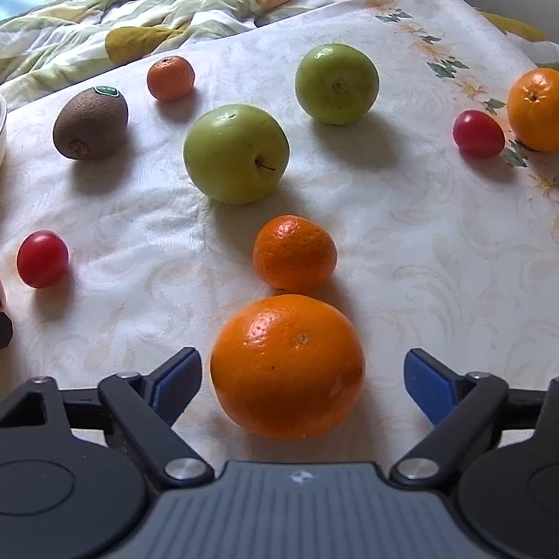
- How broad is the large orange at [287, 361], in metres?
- The large orange at [287, 361]: about 0.055 metres.
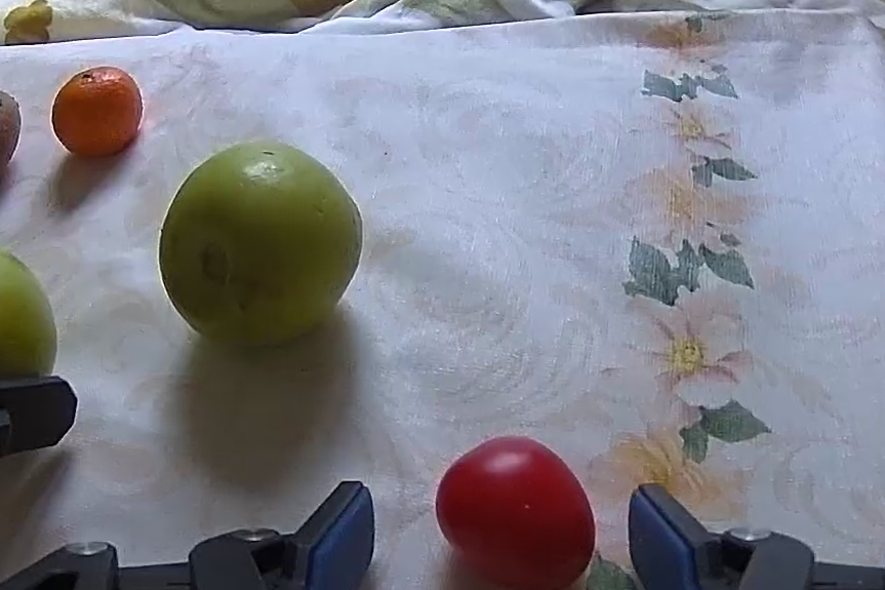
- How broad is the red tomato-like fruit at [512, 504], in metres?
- The red tomato-like fruit at [512, 504]: about 0.029 metres.
